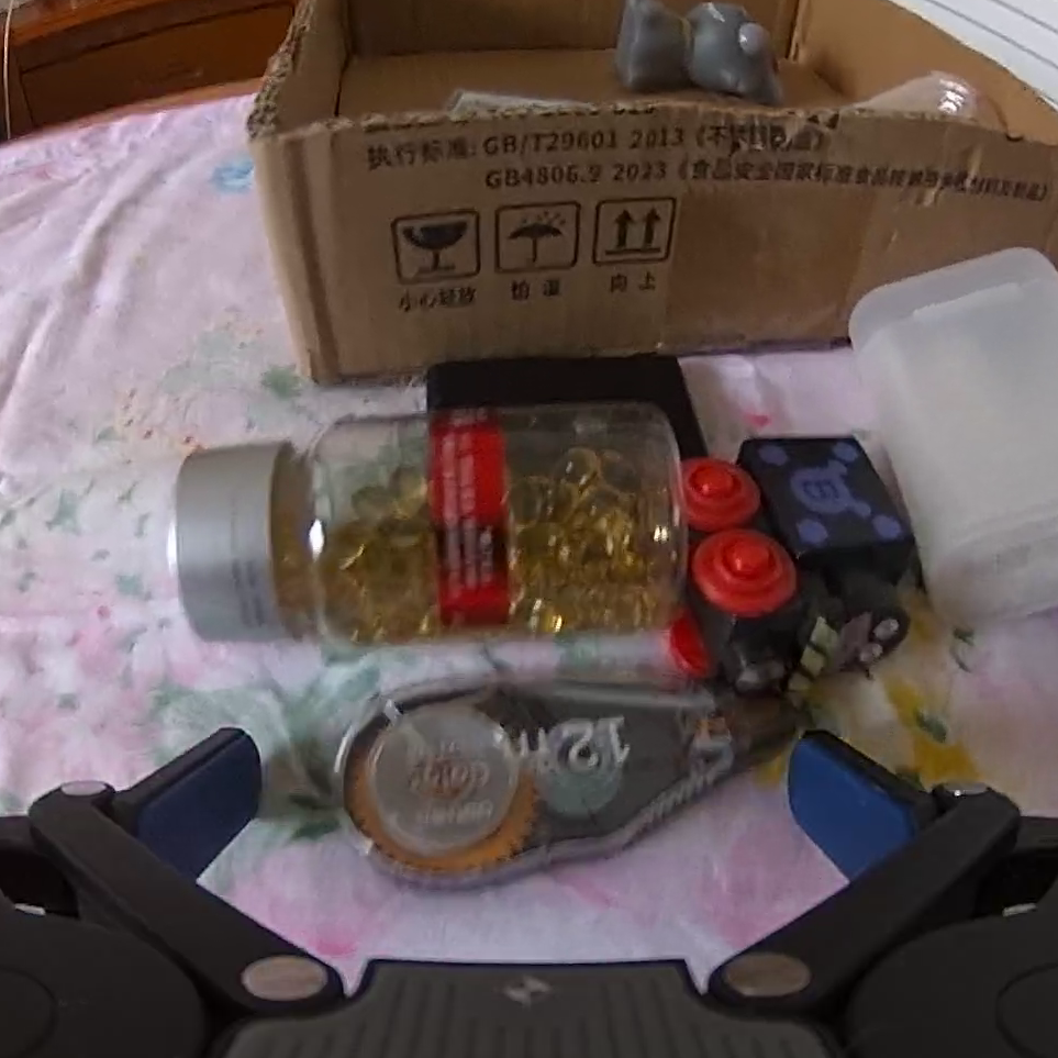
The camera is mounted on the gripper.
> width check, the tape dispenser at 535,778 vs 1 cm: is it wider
Yes.
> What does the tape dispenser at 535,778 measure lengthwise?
7.3 cm.
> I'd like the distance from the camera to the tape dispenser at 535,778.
14.3 cm.
